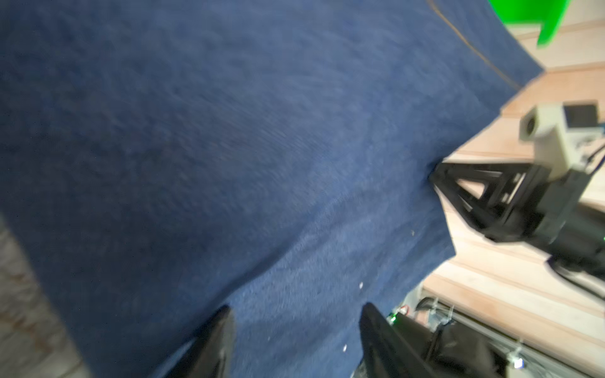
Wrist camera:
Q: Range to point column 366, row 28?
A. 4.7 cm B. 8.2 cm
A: B
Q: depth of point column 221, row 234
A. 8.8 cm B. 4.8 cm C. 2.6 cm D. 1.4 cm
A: A
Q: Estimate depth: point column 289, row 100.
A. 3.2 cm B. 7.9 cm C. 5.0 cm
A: B
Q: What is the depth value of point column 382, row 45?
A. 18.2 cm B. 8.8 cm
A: B
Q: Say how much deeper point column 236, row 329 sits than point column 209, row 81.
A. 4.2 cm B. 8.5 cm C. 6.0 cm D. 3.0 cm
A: A
